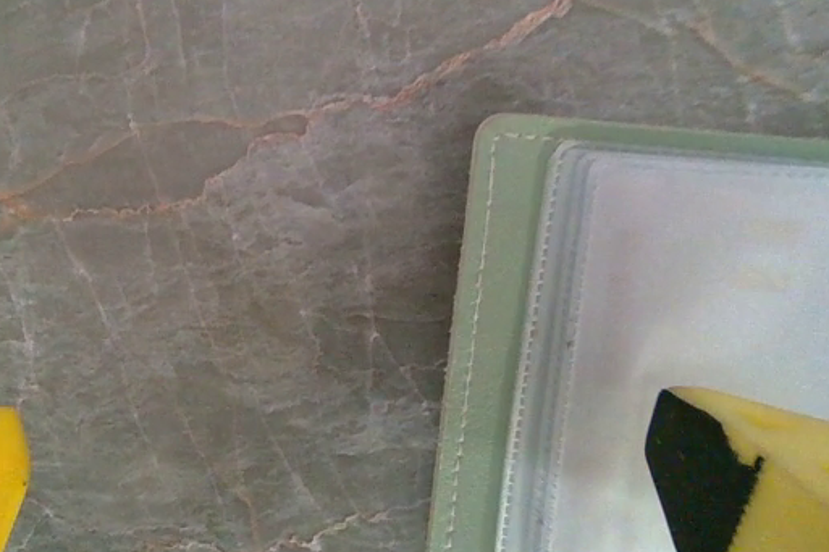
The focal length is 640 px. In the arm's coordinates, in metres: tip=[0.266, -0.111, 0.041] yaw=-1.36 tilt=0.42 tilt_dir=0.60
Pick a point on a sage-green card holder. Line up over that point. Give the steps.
Sage-green card holder: pixel (642, 259)
Going straight down, the gripper lands at: (364, 350)
Gap right in the image ≈ 0.048 m
Gap up in the image ≈ 0.020 m
Image right, in the arm's axes = (cos(yaw), sin(yaw)) = (cos(-1.36), sin(-1.36)) = (0.209, -0.978)
Image up, in the arm's axes = (-sin(yaw), cos(yaw)) = (0.978, 0.209)
Move = gap right × image right + gap up × image up = 0.048 × (0.209, -0.978) + 0.020 × (0.978, 0.209) = (0.030, -0.043) m
Goal = tip + move = (0.266, -0.111) + (0.030, -0.043) = (0.296, -0.154) m
Distance to move = √(0.030² + (-0.043)²) = 0.052 m
Lined up before moving (within 0.02 m)? 0.052 ≥ 0.02, so no
